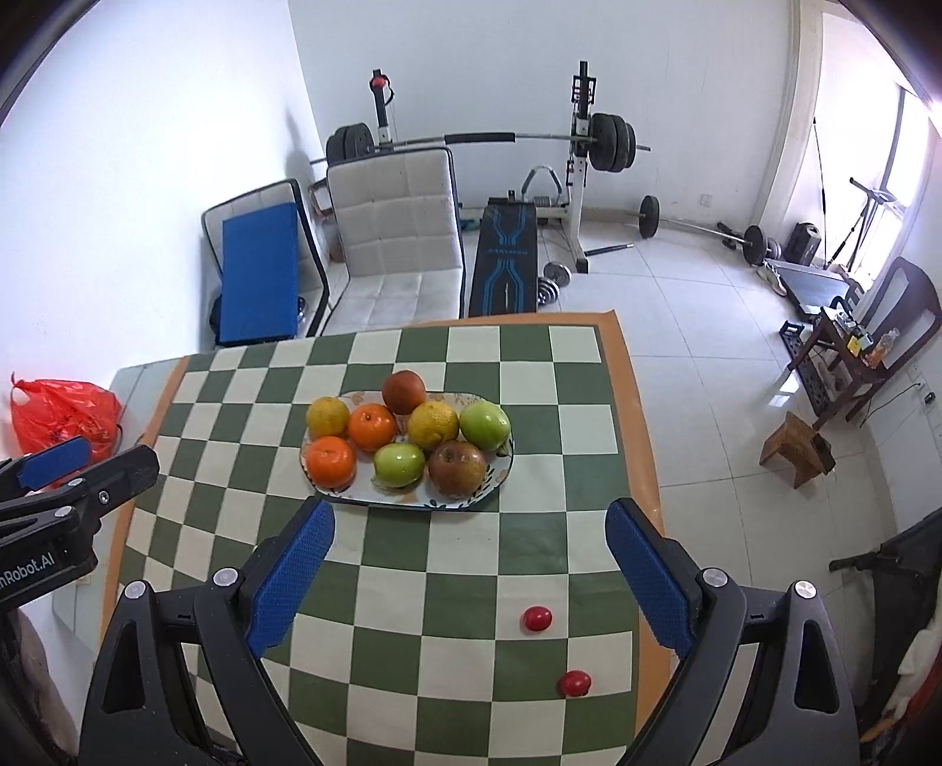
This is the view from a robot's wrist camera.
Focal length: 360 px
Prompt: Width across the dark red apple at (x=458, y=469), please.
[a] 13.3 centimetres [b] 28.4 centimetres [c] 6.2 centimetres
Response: c

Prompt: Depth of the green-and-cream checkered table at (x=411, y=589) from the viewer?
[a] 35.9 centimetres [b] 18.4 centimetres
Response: a

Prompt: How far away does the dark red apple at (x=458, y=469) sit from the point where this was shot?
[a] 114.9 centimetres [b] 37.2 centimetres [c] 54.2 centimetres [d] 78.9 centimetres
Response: b

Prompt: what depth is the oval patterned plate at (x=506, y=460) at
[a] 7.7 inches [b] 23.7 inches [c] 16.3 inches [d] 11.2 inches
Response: c

